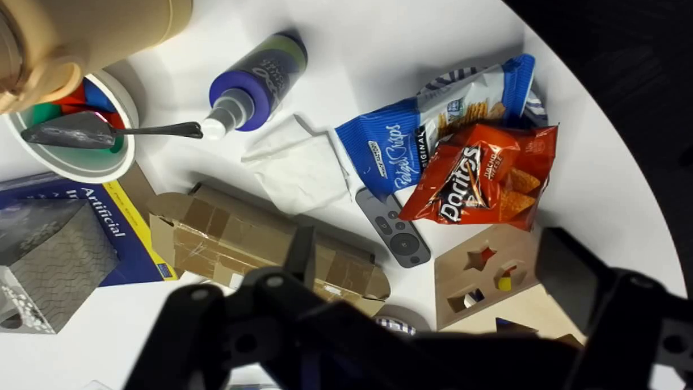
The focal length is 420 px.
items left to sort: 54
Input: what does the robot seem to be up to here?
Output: it seems to be hovering its gripper over a cluttered white table, maybe to pick something up.
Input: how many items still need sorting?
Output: 54 items
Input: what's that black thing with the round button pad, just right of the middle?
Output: it's a remote control.
Input: Roughly how far is point (474, 42) from the red chip bag @ (480, 178) in the actual scene? No need to be exact. Spell it out.
Output: Thirteen centimetres
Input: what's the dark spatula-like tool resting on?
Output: the white bowl
